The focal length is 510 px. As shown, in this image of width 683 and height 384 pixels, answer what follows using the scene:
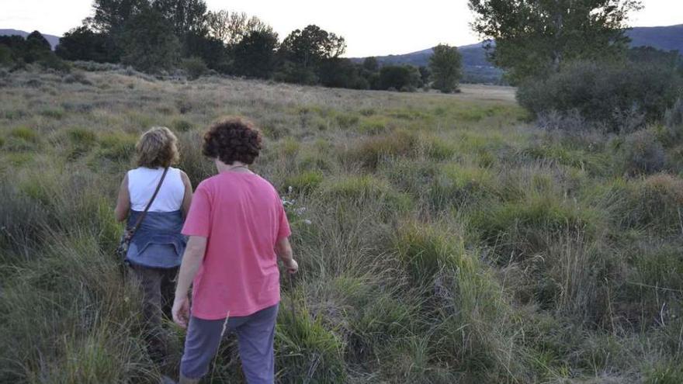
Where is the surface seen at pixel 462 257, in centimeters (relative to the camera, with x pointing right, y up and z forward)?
(96, -52, 407)

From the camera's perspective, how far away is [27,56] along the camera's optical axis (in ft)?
117

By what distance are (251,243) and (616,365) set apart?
2.49m

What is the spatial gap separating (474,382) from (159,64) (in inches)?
1834

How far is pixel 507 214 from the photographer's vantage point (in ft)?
17.7

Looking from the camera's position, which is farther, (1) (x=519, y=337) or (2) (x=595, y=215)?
(2) (x=595, y=215)

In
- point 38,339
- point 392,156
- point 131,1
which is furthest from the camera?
point 131,1

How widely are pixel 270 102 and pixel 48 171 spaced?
41.4ft

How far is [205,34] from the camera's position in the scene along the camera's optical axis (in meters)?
61.1

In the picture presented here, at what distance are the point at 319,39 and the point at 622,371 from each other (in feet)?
182

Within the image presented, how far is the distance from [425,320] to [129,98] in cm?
1697

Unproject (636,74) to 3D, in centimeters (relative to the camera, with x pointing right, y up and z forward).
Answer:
(780, 310, 1352)

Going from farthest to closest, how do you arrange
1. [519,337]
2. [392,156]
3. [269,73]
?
[269,73], [392,156], [519,337]

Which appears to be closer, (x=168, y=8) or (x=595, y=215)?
(x=595, y=215)

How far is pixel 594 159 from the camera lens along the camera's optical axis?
8.48 metres

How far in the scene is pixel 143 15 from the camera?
149 feet

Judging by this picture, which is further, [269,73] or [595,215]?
[269,73]

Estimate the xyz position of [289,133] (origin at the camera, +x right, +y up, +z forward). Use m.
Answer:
(-1.19, 1.34, 11.81)

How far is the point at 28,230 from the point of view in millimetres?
4730

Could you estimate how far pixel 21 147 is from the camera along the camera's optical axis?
922cm

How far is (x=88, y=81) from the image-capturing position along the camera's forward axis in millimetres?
26406

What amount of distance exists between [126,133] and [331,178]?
606cm

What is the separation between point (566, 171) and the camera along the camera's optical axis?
720cm
